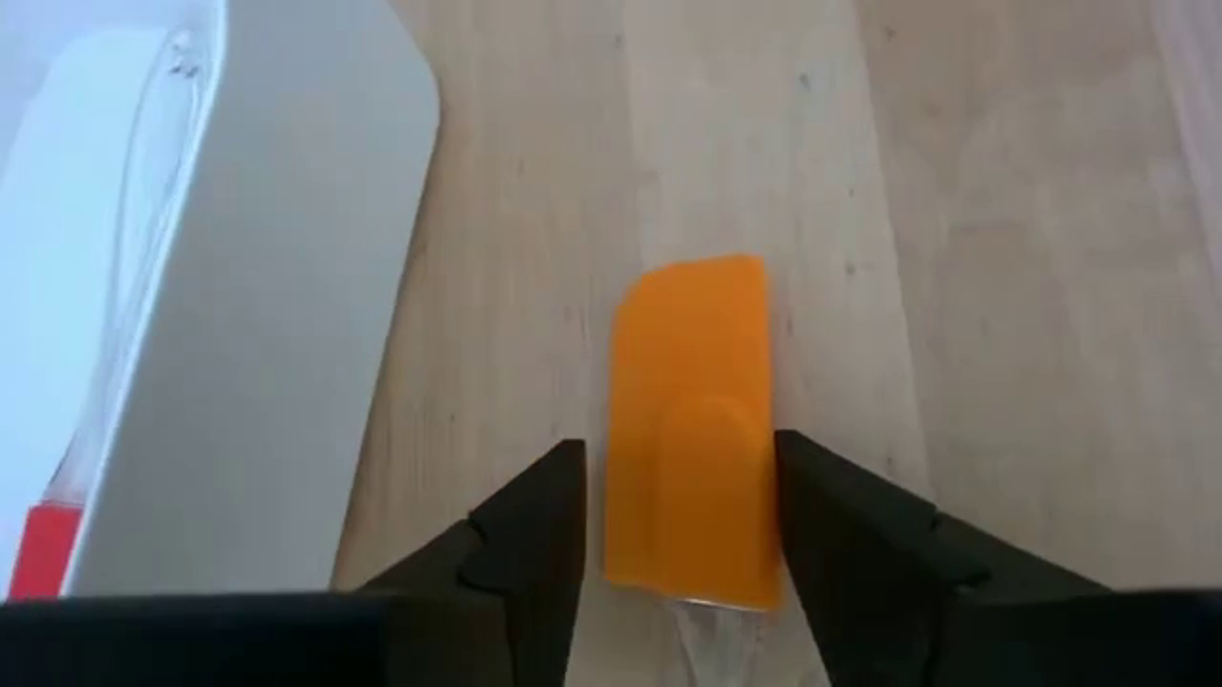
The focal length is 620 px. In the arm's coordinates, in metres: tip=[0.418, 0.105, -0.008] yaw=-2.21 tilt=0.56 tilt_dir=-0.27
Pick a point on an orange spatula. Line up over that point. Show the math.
Orange spatula: at (692, 439)
Spot straight below the gripper: (673, 457)
Error right in the picture: about 0.005 m
Error up in the picture: about 0.003 m
Picture right, in the arm's axes = (cos(yaw), sin(yaw)) = (cos(-2.21), sin(-2.21)) = (-0.597, -0.803)
Picture up, in the arm's axes = (-sin(yaw), cos(yaw)) = (0.803, -0.597)
Move = error right * picture right + error up * picture up = 0.005 * (-0.597, -0.803) + 0.003 * (0.803, -0.597) = (-0.001, -0.006) m
New position = tip + move = (0.418, 0.105) + (-0.001, -0.006) = (0.417, 0.099) m
Length of the move = sqrt((-0.001)^2 + (-0.006)^2) = 0.006 m
Lined up before moving (within 0.02 m)? 0.006 < 0.02, so yes
